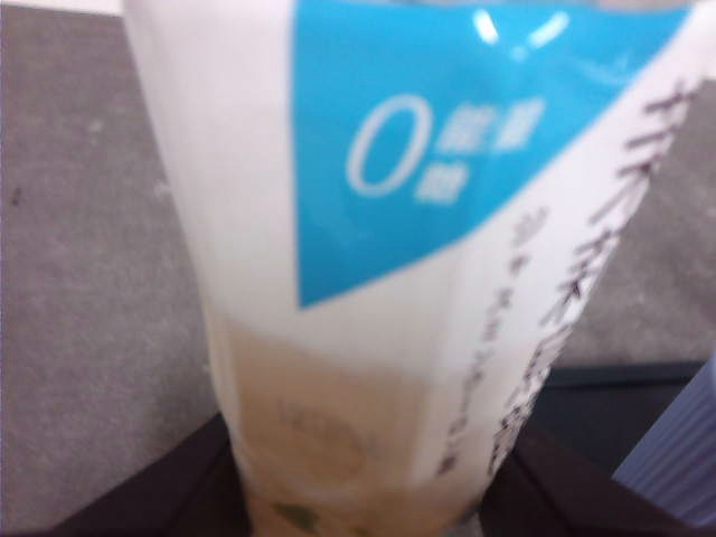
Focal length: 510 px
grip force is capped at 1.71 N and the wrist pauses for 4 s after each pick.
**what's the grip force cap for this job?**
the grip force is capped at 1.71 N.

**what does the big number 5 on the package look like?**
the big number on the package is actually a 0, printed in white.

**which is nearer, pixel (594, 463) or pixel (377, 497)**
pixel (377, 497)

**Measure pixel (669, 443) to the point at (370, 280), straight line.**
about 13.1 cm

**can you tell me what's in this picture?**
a blurry close-up of a tapered, printed package right in front of the camera, with dark gripper parts along the bottom and a pale purplish object at the right edge.

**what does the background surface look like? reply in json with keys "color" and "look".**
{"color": "grey", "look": "speckled"}

